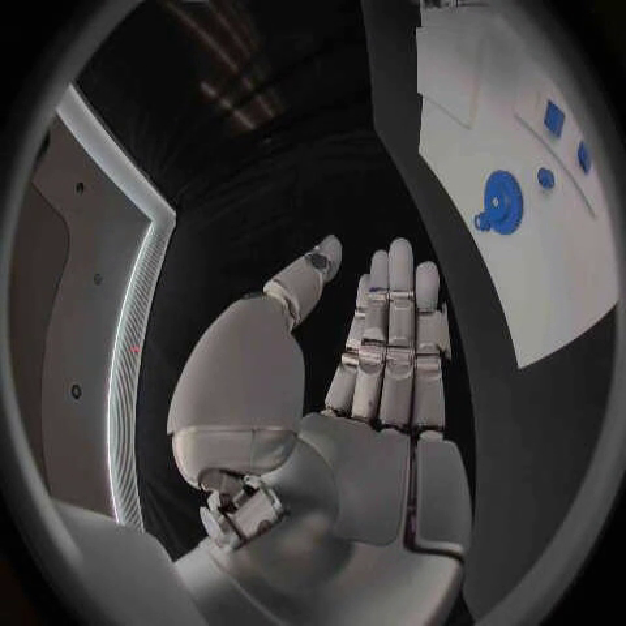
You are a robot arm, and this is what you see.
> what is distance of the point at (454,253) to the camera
0.281 meters.
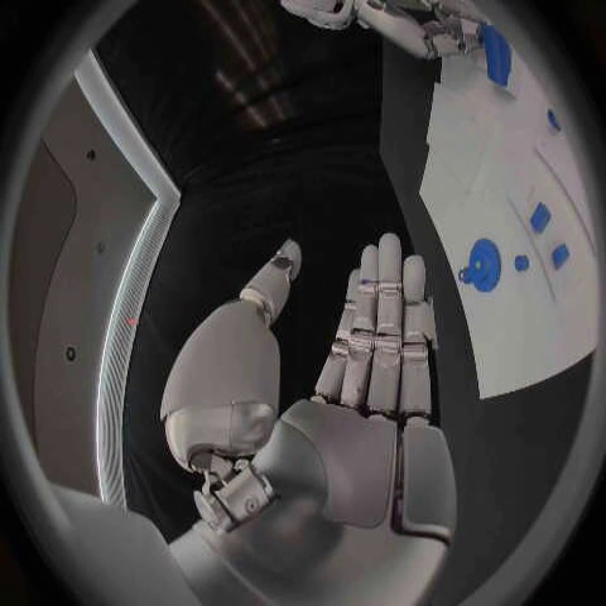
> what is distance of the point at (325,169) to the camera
0.978 meters.
